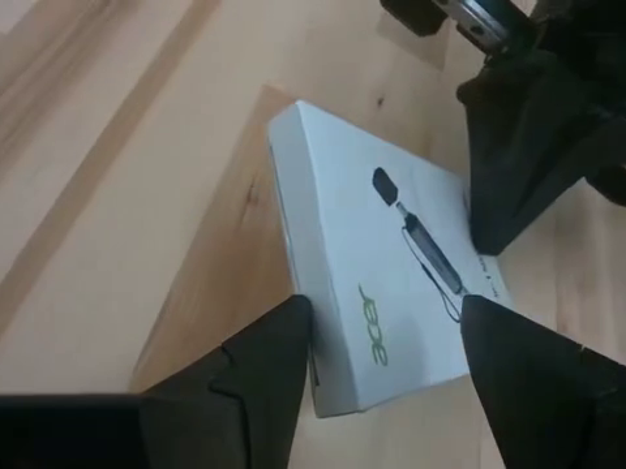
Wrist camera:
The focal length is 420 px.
In 3D, how far are the fingertips from the white box @ (x=386, y=330) (cm)? Answer: 0.8 cm
